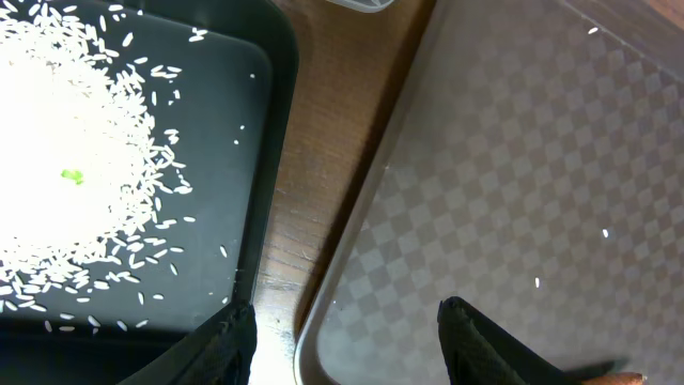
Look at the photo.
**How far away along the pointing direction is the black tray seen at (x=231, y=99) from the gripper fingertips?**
10.9 centimeters or so.

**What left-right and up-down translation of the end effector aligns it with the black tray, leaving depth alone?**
Approximately 5.7 centimeters left and 3.7 centimeters up.

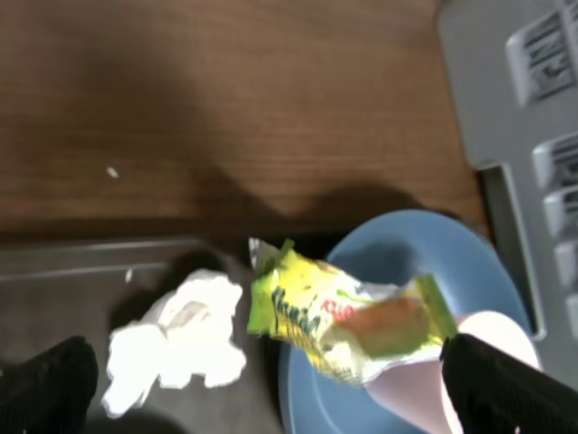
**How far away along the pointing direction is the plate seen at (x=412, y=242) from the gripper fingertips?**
17.7 centimeters or so.

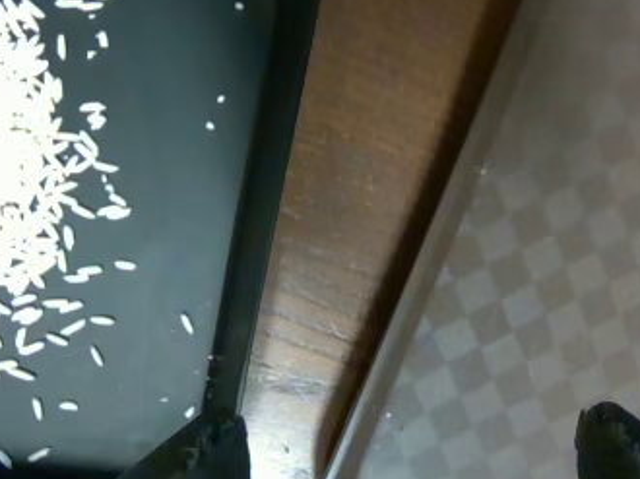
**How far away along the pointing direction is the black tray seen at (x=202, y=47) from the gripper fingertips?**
10.9 centimeters or so.

